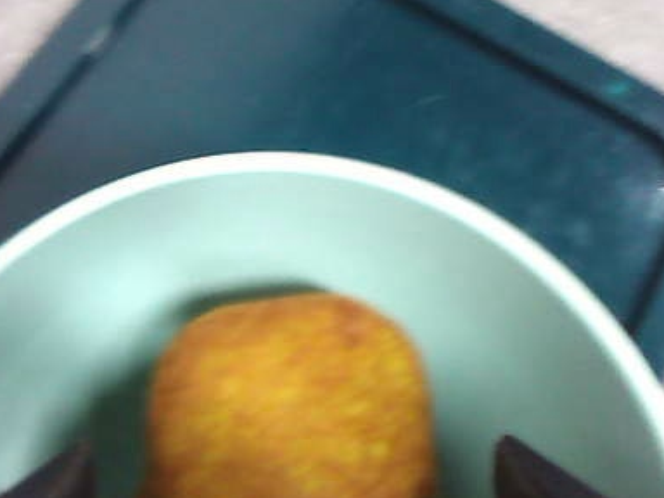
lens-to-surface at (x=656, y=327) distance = 18 cm
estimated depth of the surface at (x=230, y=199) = 13 cm
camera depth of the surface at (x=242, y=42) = 20 cm
